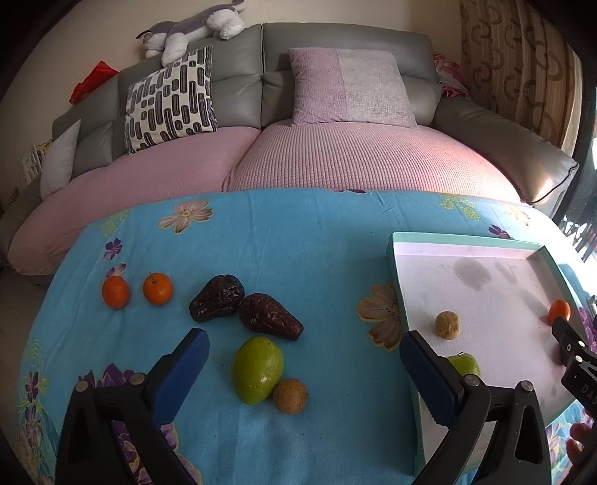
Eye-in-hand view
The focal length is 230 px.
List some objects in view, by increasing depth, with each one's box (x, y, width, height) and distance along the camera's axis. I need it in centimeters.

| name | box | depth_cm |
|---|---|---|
| green apple | [447, 353, 35, 25] | 12.1 |
| brown round fruit | [273, 378, 35, 36] | 13.5 |
| green mango | [232, 336, 52, 69] | 14.3 |
| brown round fruit | [435, 311, 25, 29] | 16.0 |
| dark brown dried fruit | [239, 293, 65, 48] | 17.7 |
| dark brown dried fruit | [189, 275, 55, 48] | 18.9 |
| brown round fruit | [102, 275, 28, 35] | 19.3 |
| brown round fruit | [143, 273, 31, 33] | 20.0 |
| pink and gray pillow | [288, 48, 129, 80] | 53.4 |
| black and white pillow | [125, 45, 92, 108] | 54.0 |

